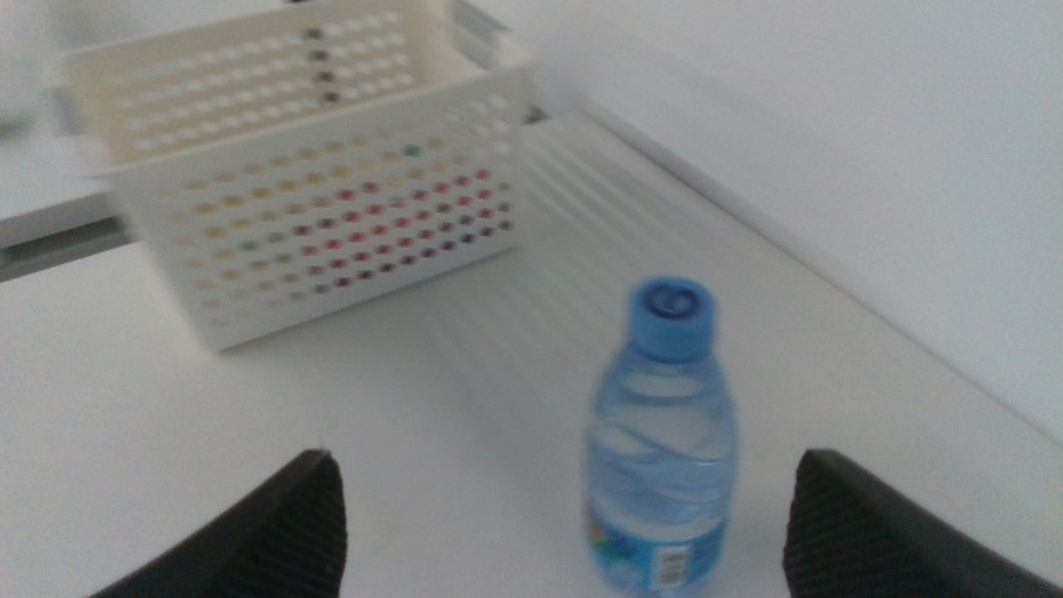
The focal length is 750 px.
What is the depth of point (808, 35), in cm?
51.0
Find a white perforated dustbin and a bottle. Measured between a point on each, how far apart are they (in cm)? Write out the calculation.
White perforated dustbin: at (316, 168), depth ≈ 43.1 cm
Bottle: at (661, 449), depth ≈ 29.9 cm
Gap in the image plane ≈ 22.1 cm
Depth gap = 43.1 - 29.9 = 13.2 cm
Distance = √(gap in the image plane² + depth gap²) = √(22.1² + 13.2²) = 25.7 cm
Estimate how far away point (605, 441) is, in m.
0.311
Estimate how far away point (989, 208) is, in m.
0.443
